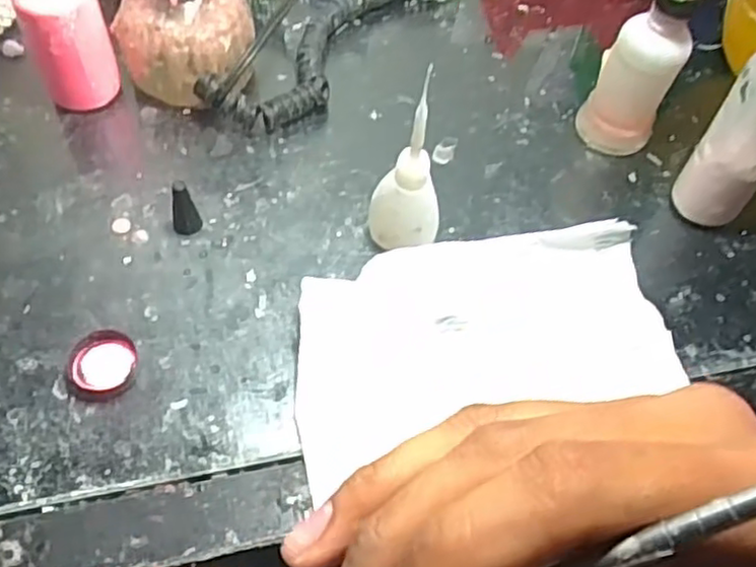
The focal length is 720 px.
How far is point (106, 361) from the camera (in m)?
0.326
